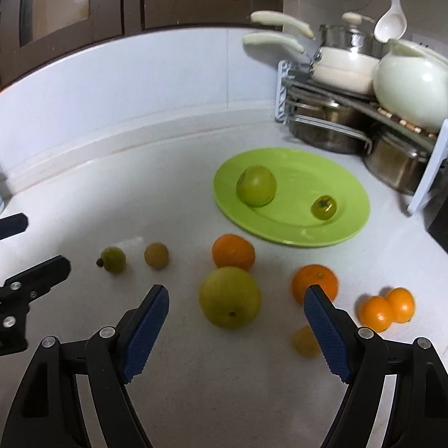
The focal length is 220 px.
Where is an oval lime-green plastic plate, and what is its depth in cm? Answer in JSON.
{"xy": [306, 176], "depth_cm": 33.6}
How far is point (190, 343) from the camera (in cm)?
16.6
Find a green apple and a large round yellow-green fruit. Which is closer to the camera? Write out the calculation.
Green apple: at (256, 183), depth ≈ 25.4 cm
Large round yellow-green fruit: at (229, 296), depth ≈ 15.5 cm
Comparison: 15.5 < 25.4
Closer: large round yellow-green fruit
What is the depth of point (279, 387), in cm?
13.9
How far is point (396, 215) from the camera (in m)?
0.284
